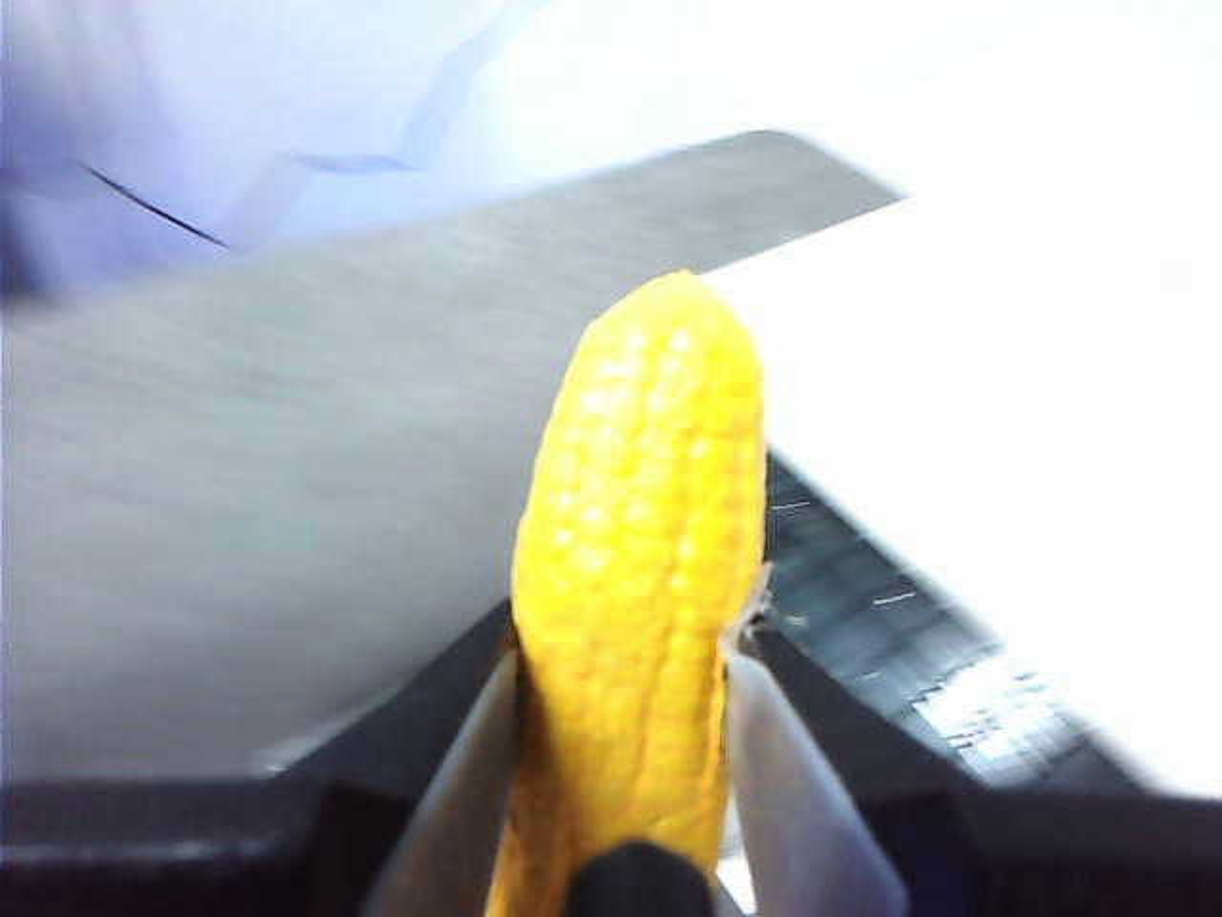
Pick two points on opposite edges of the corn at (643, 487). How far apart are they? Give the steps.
Actual span ≈ 7.7 cm
Edge pixels: (615, 845), (660, 278)
Apparent span = √((660 − 615)² + (845 − 278)²) = 569 px
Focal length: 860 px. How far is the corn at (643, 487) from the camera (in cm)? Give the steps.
Depth = focal length × actual span ÷ apparent span = 860 × 7.7 ÷ 569 = 11.6 cm
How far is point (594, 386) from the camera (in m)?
0.12
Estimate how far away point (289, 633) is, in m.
0.44
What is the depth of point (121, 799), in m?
0.06
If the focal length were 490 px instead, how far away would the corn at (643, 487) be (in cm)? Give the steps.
Depth = focal length × actual span ÷ apparent span = 490 × 7.7 ÷ 569 = 6.6 cm
